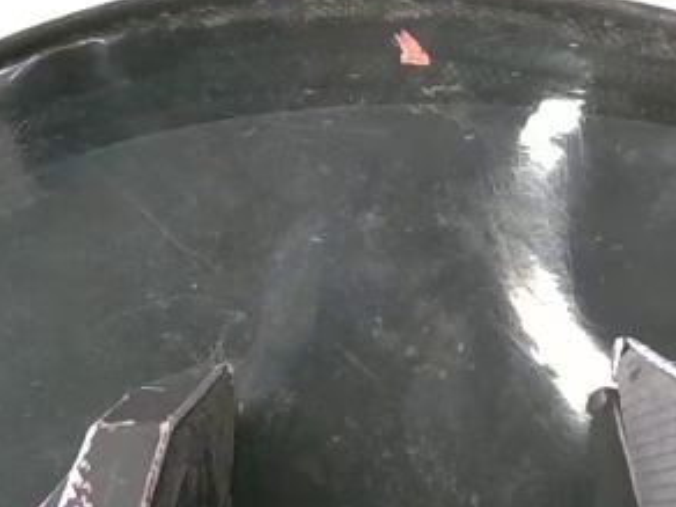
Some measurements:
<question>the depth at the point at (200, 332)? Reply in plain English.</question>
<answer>The camera's distance to the point at (200, 332) comes out to 109 mm.</answer>
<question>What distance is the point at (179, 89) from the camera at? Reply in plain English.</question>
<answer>Relative to the camera, the point at (179, 89) sits at a depth of 127 mm.</answer>
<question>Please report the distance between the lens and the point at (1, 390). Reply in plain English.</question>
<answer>From the lens, the point at (1, 390) is about 105 mm away.</answer>
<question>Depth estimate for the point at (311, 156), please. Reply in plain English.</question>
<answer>The image puts the point at (311, 156) at a depth of 124 mm.</answer>
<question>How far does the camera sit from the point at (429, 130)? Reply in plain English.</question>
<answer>Relative to the camera, the point at (429, 130) sits at a depth of 125 mm.</answer>
